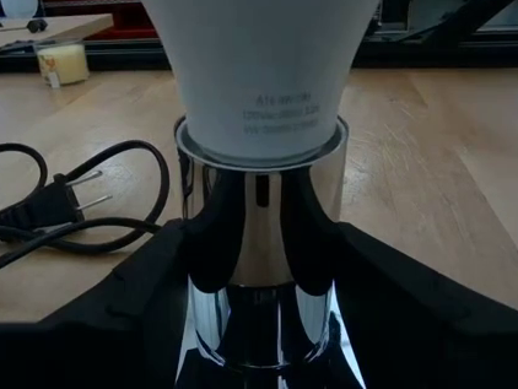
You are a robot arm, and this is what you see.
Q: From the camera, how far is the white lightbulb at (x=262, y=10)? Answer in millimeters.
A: 62 mm
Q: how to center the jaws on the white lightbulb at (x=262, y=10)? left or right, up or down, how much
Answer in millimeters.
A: left: 4 mm / up: 58 mm
